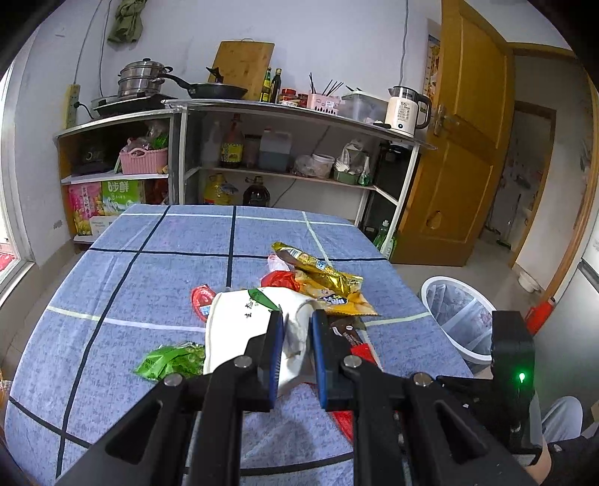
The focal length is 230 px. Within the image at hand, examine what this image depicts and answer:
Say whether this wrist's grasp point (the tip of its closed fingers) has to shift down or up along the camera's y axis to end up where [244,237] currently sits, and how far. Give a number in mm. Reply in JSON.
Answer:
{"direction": "up", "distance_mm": 72}

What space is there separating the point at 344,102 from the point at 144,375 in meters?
1.315

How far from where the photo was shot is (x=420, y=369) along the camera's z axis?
0.226 m

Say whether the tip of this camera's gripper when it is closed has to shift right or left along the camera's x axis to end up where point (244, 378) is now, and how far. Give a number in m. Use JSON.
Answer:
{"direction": "left", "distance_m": 0.018}

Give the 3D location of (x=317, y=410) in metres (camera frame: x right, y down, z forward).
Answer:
(0.019, 0.141, 0.177)

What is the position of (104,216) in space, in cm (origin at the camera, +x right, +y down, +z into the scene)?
(-95.5, -20.0, 83.6)

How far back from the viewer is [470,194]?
1.126 meters

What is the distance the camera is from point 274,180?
129.3 cm

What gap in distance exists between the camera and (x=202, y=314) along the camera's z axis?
0.793ft

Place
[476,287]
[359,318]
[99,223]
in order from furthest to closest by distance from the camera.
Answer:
[476,287]
[99,223]
[359,318]

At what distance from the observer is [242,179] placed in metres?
1.192

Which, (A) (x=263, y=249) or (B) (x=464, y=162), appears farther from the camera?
(B) (x=464, y=162)

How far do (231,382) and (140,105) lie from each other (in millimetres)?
1031

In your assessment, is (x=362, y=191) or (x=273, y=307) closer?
(x=273, y=307)

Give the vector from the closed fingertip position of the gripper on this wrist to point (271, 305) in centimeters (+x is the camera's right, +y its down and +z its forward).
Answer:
(-1.4, -0.6, 0.4)

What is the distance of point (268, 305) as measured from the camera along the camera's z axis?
135mm

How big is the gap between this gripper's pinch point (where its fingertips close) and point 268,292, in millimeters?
24

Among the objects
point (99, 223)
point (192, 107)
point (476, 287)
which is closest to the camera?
point (192, 107)

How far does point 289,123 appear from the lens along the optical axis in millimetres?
1117

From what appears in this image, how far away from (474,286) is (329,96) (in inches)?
59.28

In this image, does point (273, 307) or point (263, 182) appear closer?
point (273, 307)

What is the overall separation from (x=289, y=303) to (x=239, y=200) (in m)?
1.212

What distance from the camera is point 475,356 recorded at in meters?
0.270

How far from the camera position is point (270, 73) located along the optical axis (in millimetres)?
933

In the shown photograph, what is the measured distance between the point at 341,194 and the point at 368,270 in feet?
3.636

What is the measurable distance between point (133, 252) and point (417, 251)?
4.630ft

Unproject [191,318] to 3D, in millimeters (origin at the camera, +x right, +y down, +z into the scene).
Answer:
(-122, 72, 241)
